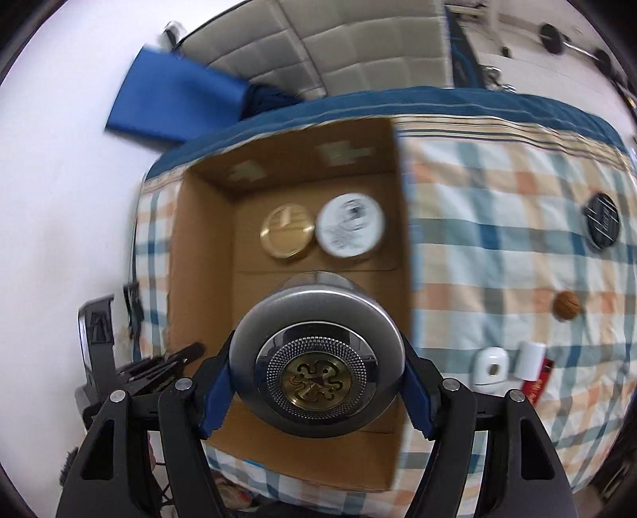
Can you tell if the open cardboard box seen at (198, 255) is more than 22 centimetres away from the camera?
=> Yes
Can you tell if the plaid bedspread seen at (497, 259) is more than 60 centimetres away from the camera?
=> No
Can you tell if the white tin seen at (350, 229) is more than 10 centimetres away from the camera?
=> Yes
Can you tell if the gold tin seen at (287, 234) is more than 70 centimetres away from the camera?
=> No
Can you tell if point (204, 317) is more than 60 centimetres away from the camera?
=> No
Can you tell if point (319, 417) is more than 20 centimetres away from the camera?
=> No
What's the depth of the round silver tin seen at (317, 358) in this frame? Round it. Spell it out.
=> Eight centimetres
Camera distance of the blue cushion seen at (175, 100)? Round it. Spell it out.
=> Fifty-one centimetres
